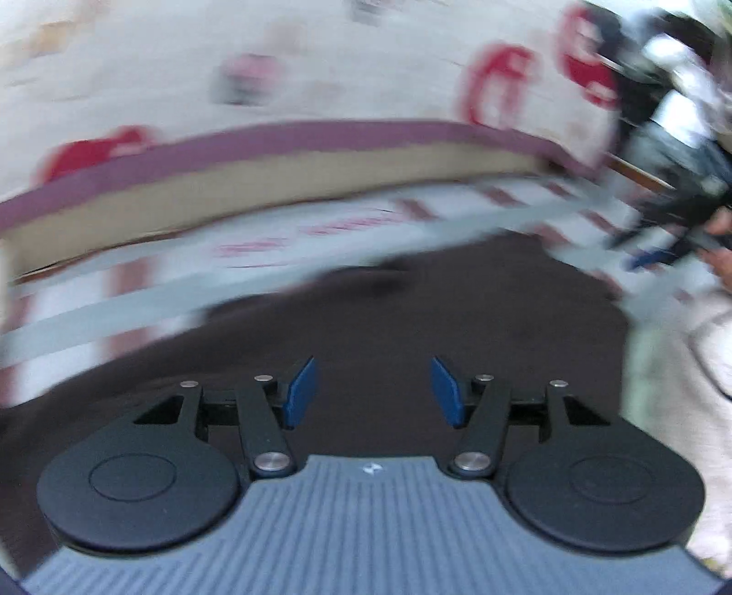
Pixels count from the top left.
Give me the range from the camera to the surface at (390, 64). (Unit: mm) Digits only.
425
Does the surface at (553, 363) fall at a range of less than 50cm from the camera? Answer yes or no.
Yes.
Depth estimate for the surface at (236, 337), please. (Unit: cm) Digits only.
30.8
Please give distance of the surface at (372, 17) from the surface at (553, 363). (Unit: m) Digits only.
0.488
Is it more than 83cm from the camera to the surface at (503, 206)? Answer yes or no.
No.
